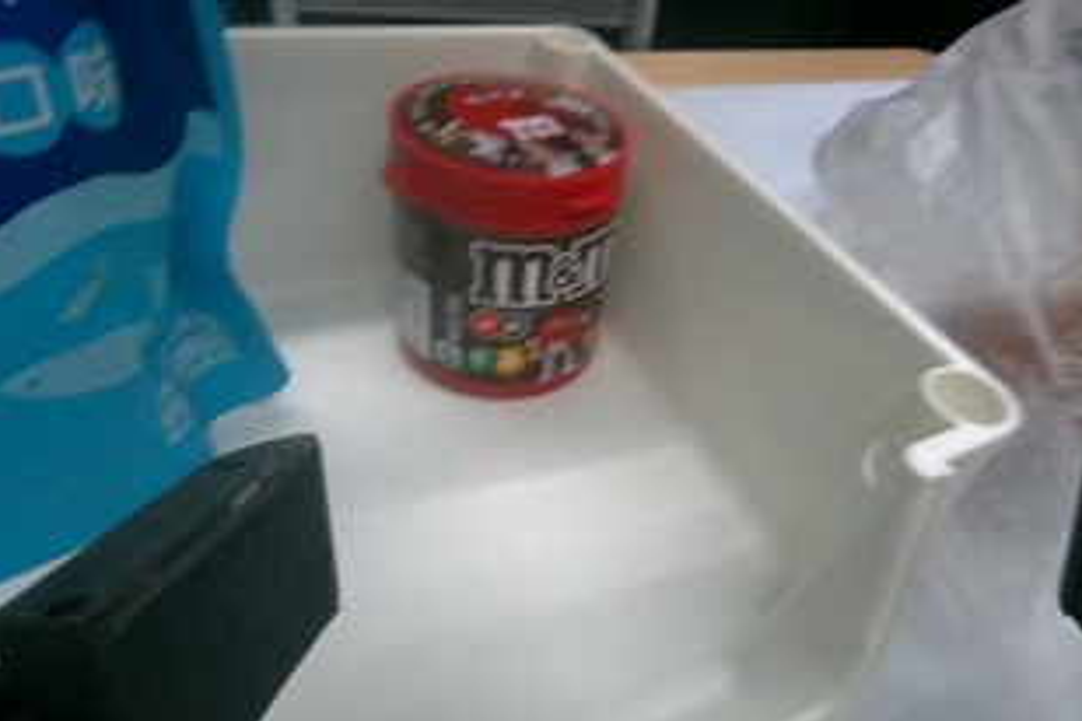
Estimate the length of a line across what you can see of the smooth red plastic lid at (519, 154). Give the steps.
Actual span: about 5.8 cm
Edge pixels: (393, 139), (622, 168)
Span in pixels = sqrt((622 - 393)^2 + (168 - 139)^2) = 231 px
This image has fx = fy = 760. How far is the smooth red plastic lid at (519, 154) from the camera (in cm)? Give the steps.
Distance = focal length * actual span / span in pixels = 760 * 5.8 / 231 = 19.1 cm
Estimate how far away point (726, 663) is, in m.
0.18
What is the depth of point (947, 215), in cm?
17.5
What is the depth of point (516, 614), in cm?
18.5
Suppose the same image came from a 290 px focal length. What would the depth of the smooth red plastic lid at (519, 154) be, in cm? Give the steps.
Distance = focal length * actual span / span in pixels = 290 * 5.8 / 231 = 7.3 cm
